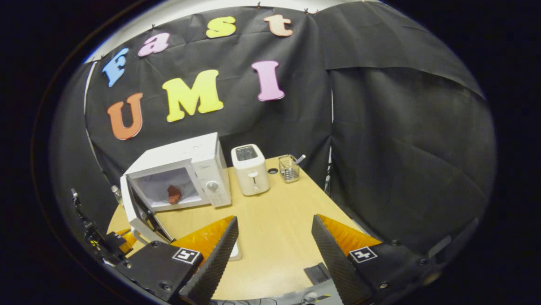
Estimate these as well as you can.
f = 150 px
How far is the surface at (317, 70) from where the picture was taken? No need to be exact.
Estimated at 84 centimeters.
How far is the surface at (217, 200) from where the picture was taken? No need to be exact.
Estimated at 50 centimeters.
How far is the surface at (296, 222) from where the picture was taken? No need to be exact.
Estimated at 43 centimeters.
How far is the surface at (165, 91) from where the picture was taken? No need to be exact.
Estimated at 65 centimeters.
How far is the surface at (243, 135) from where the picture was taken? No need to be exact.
Estimated at 89 centimeters.
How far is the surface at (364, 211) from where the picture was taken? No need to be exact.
Estimated at 83 centimeters.
